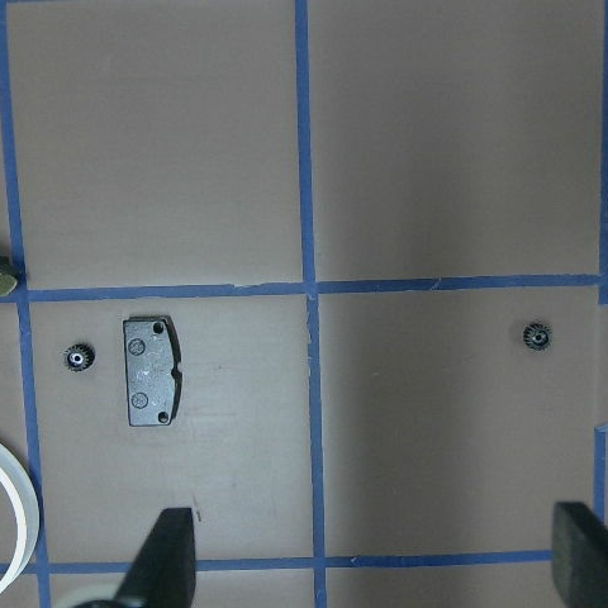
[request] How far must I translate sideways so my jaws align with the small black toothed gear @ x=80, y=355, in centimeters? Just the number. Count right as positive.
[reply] -19.3
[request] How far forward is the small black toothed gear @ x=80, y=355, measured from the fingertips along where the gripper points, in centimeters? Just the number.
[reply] 27.4
